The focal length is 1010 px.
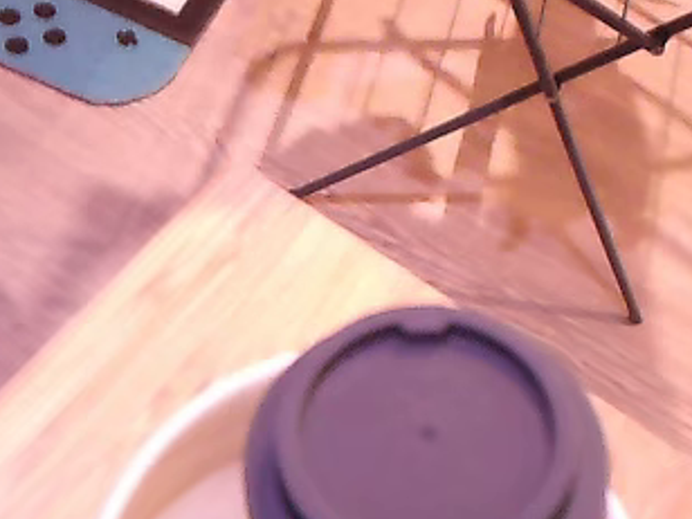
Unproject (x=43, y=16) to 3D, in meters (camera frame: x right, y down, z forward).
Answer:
(-0.345, -0.278, 1.190)

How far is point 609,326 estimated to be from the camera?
3.645 ft

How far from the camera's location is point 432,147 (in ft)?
3.896

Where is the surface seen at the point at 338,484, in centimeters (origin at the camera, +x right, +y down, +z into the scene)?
(-0.1, 2.2, 9.7)

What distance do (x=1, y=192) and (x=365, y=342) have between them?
1039 mm

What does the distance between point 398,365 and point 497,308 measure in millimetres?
1006

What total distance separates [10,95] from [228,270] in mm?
964

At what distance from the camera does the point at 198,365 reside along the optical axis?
238 millimetres

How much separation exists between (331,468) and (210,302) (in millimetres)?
152

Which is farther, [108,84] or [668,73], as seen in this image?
[668,73]

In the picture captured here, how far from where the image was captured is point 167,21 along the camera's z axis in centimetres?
121.5

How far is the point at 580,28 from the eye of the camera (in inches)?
51.79

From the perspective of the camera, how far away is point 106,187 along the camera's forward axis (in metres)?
1.099

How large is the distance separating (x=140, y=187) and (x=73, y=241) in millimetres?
95

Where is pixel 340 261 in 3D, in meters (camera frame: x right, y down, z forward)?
(-0.001, 0.001, 0.258)

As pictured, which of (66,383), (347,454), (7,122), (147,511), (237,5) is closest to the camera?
(347,454)

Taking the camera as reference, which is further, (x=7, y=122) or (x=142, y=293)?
(x=7, y=122)

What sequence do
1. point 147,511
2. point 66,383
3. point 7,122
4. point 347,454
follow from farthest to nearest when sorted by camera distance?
point 7,122 → point 66,383 → point 147,511 → point 347,454

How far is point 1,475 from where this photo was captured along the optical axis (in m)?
0.219

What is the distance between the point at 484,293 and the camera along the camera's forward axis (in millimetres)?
1104

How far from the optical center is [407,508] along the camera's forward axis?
0.095 meters

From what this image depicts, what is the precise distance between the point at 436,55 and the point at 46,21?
461 mm

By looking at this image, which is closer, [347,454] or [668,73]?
[347,454]
